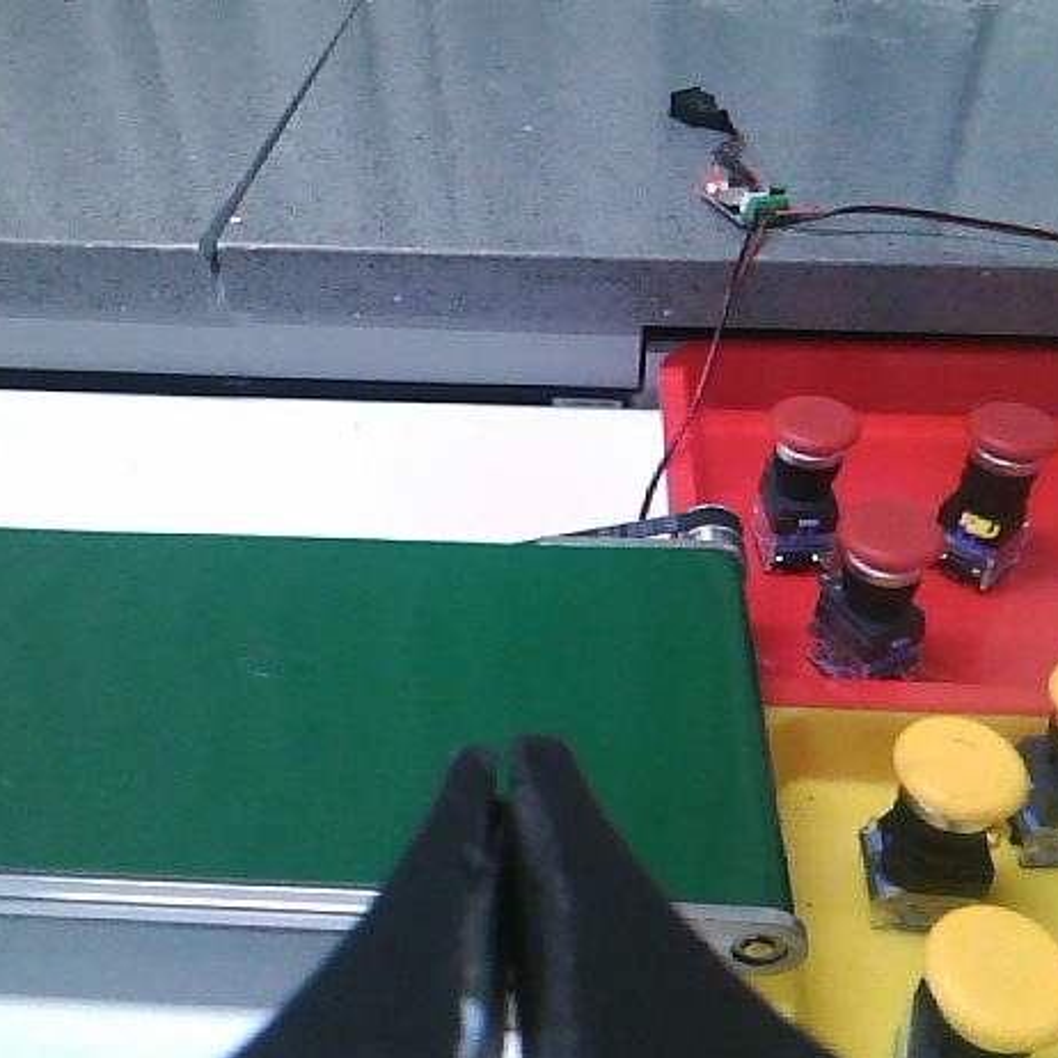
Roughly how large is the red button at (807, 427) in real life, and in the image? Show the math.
Physical span ≈ 3.5 cm
Edges: (772, 427), (859, 427)
Span in the image = 859 - 772 = 87 px
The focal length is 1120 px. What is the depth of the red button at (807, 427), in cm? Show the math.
Distance from the camera = focal length * physical span / span in the image = 1120 * 3.5 / 87 = 45.1 cm
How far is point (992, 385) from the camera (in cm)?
58.9
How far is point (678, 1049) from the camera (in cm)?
6.5
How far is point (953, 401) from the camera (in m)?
0.596
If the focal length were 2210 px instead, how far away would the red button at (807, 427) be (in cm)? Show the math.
Distance from the camera = focal length * physical span / span in the image = 2210 * 3.5 / 87 = 88.9 cm
